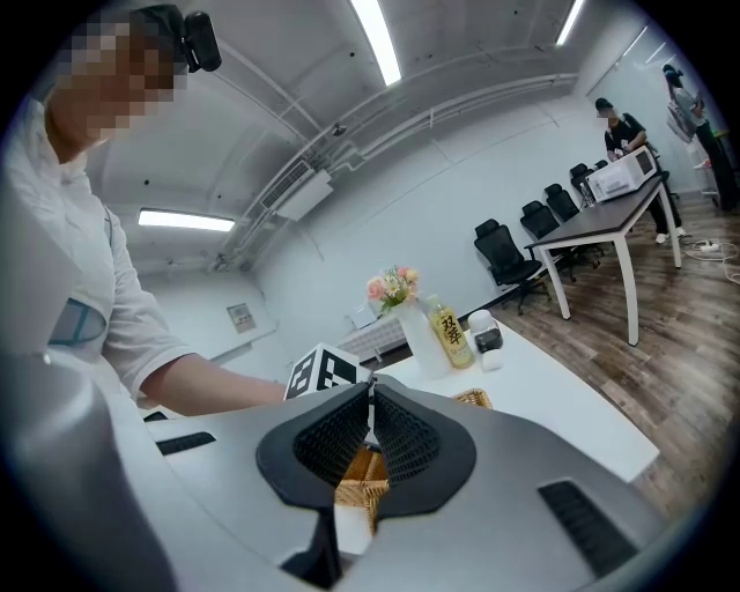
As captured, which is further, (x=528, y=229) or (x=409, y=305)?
(x=528, y=229)

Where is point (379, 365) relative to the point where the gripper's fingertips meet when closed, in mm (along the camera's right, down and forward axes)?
(135, 1008, 2419)

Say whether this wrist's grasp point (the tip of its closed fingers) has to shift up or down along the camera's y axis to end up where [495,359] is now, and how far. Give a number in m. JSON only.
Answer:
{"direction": "down", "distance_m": 0.095}

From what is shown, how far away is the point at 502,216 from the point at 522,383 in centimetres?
268.5

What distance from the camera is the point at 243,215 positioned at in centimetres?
197.4

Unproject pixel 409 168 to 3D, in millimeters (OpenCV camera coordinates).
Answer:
(575, -1900, 2248)

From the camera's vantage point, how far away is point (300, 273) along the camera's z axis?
9.936 ft

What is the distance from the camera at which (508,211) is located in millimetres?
1976

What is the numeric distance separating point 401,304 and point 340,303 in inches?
99.01

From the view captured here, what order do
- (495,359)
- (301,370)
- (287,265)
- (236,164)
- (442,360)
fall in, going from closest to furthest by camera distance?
(301,370)
(495,359)
(442,360)
(236,164)
(287,265)

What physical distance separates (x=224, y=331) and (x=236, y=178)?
2.347m

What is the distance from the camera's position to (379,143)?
6.206 ft

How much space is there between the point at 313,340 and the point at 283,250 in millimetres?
1798

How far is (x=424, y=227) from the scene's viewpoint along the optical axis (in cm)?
234.8

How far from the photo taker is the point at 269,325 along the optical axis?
3.235m

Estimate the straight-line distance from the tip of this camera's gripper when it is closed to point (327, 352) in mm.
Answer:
93

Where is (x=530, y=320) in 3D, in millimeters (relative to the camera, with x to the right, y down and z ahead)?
(1677, 269, 1467)

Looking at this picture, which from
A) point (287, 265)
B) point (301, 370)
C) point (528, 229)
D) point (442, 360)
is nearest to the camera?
point (301, 370)

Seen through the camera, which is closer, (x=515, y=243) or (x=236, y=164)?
(x=236, y=164)

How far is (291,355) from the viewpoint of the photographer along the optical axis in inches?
132.25

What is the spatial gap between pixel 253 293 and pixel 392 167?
348.3cm

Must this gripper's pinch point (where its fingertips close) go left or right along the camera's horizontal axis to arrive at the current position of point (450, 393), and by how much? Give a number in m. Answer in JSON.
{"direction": "right", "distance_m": 0.190}

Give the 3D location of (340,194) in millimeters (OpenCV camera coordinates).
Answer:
(-501, -1640, 2602)

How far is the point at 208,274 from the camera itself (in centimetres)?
250.3

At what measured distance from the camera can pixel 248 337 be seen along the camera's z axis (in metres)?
2.709

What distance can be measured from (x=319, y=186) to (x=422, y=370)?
2670mm
